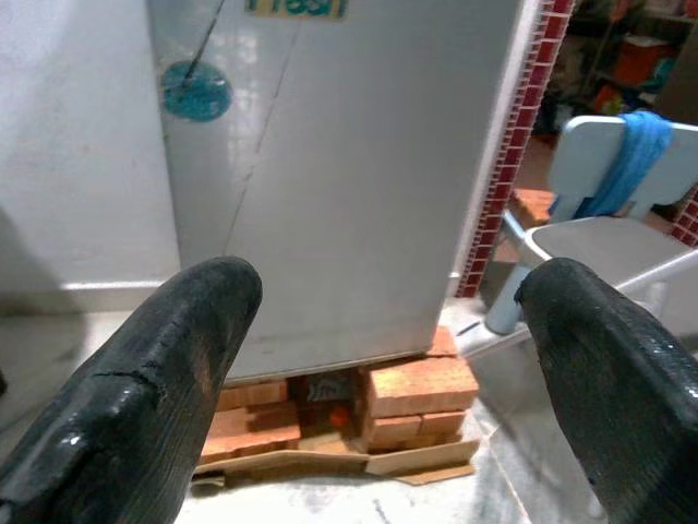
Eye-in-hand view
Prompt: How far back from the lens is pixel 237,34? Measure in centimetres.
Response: ~45.8 cm

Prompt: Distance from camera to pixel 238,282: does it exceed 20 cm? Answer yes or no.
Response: no

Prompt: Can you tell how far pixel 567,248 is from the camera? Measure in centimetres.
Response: ~88.5 cm

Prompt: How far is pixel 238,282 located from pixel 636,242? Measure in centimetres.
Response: ~105.8 cm

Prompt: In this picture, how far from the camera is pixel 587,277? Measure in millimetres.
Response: ~86 mm

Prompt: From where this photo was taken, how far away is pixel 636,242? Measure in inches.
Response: ~36.8 in

